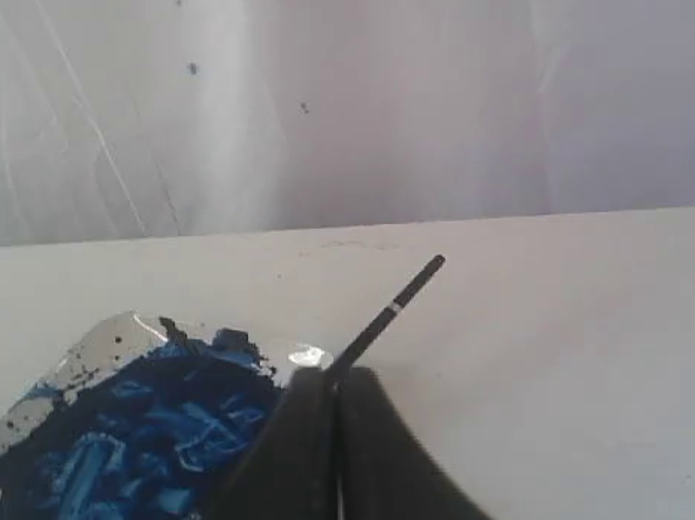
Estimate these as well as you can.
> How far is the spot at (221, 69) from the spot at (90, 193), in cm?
26.1
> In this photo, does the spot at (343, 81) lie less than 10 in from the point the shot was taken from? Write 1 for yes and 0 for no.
0
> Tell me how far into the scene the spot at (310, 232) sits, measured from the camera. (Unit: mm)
719
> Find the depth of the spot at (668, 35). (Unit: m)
0.615
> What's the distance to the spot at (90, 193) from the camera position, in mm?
876
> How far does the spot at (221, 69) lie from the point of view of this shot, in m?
0.729
